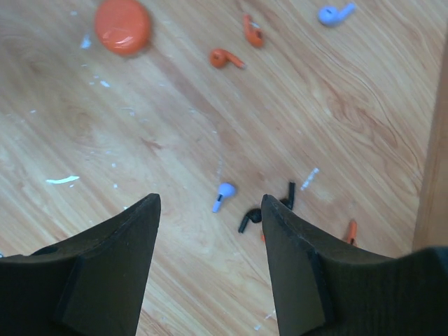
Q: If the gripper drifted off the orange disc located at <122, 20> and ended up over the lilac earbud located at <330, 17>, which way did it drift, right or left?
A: right
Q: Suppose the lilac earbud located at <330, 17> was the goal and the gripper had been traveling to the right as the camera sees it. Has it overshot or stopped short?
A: stopped short
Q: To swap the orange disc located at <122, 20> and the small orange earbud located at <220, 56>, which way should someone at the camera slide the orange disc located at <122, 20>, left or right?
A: right
